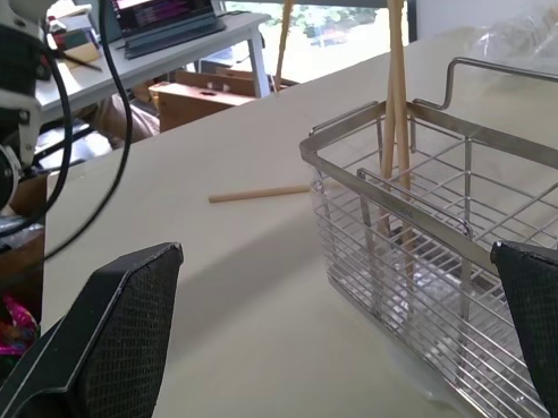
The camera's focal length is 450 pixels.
[request] So is the surface at (x=323, y=298) further from the camera than 100 mm, would you say? Write 1 for yes and 0 for no.
[reply] 1
[request] Need depth of the surface at (x=213, y=261) from the camera. Report lengths in mm. A rough figure will do.
[reply] 435 mm
[request] What distance separates the surface at (x=372, y=105) from the camera (mm)? A rough figure will do.
[reply] 319 mm
[request] Which is closer: the surface at (x=556, y=24), the surface at (x=417, y=359)?
[reply] the surface at (x=417, y=359)
[request] Figure out whether the surface at (x=239, y=266) or the surface at (x=397, y=324) is nearer the camera.
[reply] the surface at (x=397, y=324)
